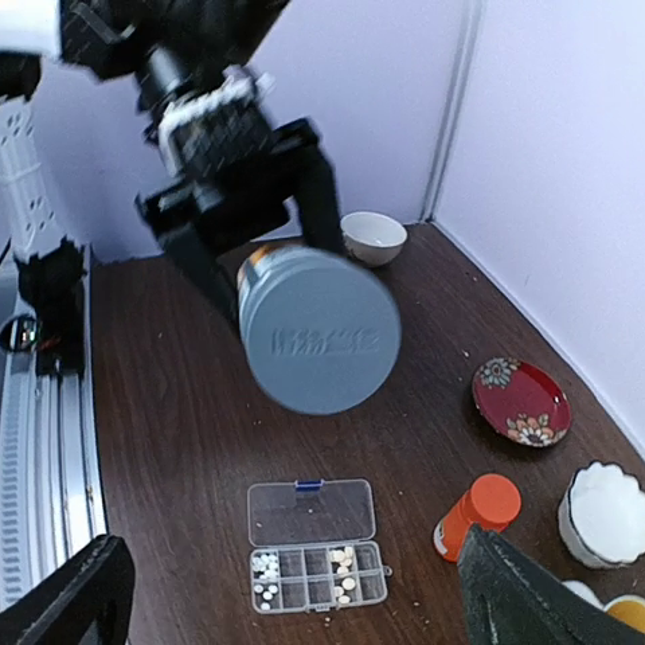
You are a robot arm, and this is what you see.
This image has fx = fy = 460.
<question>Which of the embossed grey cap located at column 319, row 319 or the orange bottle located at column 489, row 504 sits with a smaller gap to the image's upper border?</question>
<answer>The embossed grey cap.</answer>
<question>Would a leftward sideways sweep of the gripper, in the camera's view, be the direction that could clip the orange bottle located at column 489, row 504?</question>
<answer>No.</answer>
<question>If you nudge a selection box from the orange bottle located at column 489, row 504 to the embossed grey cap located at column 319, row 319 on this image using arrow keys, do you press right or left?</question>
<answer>Left.</answer>
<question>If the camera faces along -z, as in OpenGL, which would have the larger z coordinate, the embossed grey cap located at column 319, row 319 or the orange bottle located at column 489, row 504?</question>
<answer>The embossed grey cap.</answer>
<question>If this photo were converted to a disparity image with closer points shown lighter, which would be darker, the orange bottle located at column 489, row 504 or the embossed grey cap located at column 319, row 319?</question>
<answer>The orange bottle.</answer>
